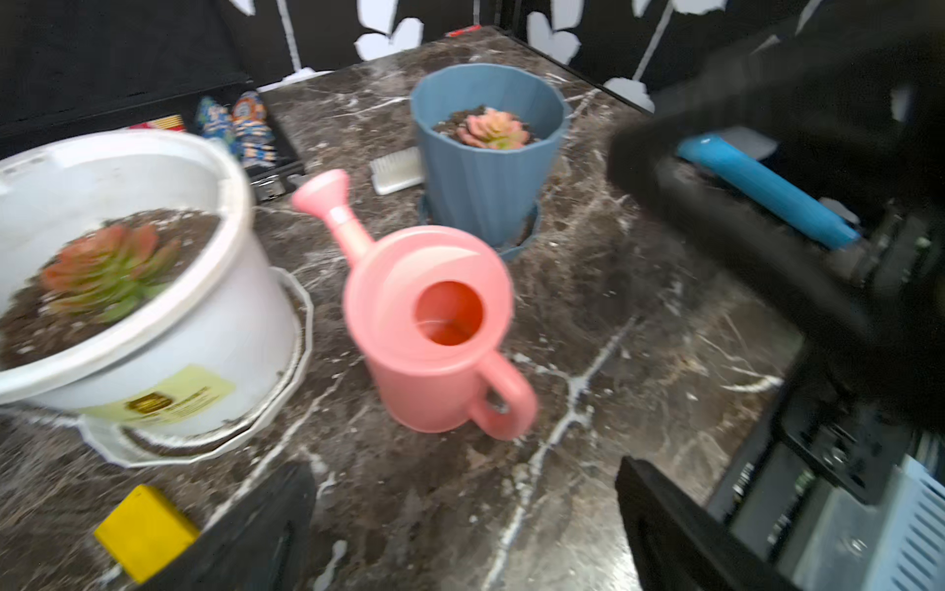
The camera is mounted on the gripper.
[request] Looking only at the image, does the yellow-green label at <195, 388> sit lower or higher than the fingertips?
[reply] higher
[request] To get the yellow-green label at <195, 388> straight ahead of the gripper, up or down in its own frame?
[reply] down
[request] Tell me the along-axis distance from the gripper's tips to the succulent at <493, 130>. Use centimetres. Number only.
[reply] 26.3
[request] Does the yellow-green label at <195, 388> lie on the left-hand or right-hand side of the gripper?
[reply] left
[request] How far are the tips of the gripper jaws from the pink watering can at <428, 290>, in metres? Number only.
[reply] 0.106
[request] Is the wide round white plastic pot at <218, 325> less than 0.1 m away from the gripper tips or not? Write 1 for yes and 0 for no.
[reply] 0
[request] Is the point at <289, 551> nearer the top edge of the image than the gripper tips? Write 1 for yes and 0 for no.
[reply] 0
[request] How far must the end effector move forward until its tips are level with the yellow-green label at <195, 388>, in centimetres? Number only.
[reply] 9.0
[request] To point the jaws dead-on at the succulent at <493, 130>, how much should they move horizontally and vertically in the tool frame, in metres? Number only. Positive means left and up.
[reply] [-0.027, 0.071]
